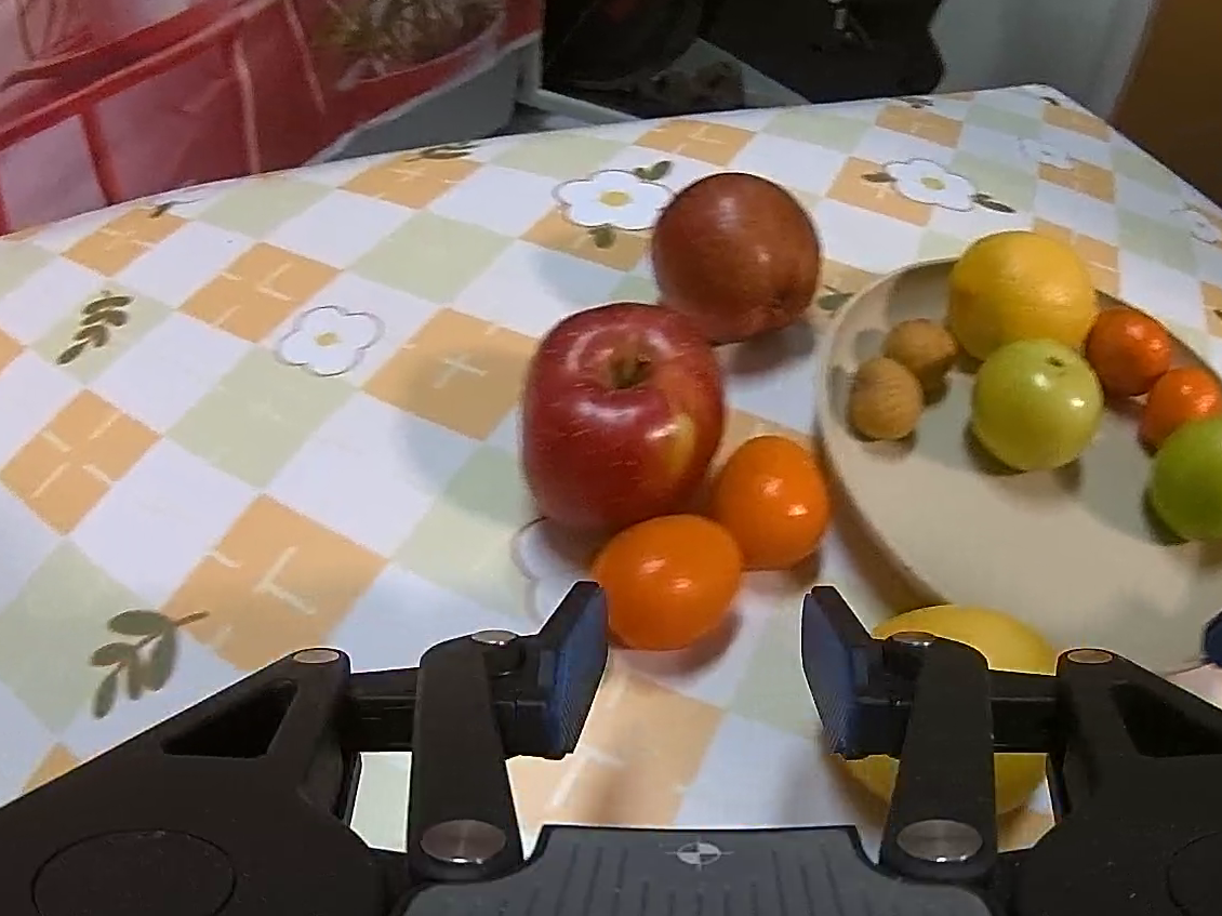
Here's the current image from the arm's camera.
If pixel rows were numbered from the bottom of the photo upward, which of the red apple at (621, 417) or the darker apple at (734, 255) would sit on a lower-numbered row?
the red apple
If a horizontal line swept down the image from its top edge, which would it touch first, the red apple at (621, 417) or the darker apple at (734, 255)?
the darker apple
